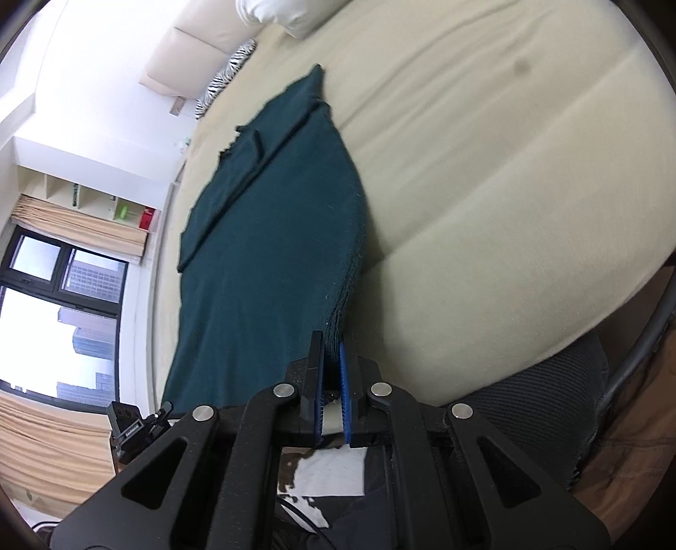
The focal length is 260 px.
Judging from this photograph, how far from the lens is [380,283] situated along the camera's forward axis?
0.673 ft

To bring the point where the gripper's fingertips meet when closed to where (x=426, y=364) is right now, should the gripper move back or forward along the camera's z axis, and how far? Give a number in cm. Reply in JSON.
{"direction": "forward", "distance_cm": 3.1}

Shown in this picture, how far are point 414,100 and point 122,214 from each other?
3085mm

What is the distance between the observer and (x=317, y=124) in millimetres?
318

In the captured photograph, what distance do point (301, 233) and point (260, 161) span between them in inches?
8.43

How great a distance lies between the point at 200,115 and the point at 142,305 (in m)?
1.777

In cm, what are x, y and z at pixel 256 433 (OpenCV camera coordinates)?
(-2.0, 4.4, 6.2)

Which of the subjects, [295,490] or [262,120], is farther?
[262,120]

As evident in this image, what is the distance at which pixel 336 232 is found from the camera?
251 millimetres

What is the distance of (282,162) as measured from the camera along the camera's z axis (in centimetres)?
36.6

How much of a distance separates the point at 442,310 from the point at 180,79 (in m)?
2.353

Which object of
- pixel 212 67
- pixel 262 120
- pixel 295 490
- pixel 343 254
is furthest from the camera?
pixel 212 67

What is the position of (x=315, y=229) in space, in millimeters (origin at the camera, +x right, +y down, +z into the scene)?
(-16, -47, 275)

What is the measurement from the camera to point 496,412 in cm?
11.1

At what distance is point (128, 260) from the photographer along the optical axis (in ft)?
7.658

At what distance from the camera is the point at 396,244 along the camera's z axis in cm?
20.5

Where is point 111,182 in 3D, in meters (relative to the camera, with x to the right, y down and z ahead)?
(-2.083, -0.880, 1.773)

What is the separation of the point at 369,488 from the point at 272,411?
0.271 metres

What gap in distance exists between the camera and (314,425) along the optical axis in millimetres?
72

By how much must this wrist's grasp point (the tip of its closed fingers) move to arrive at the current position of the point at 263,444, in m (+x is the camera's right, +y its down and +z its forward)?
(-0.019, 0.008, -0.071)

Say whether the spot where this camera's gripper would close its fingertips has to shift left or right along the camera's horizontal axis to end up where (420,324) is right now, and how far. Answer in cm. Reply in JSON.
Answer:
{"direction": "right", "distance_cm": 6.0}

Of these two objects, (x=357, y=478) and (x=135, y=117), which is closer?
(x=357, y=478)

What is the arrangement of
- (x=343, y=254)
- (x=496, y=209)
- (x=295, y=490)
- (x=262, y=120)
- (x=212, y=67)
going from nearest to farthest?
(x=496, y=209), (x=343, y=254), (x=295, y=490), (x=262, y=120), (x=212, y=67)

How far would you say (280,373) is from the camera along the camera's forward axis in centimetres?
25.5

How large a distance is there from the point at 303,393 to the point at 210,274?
435 millimetres

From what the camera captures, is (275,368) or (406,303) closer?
(406,303)

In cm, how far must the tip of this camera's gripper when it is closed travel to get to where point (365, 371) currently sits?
3.6
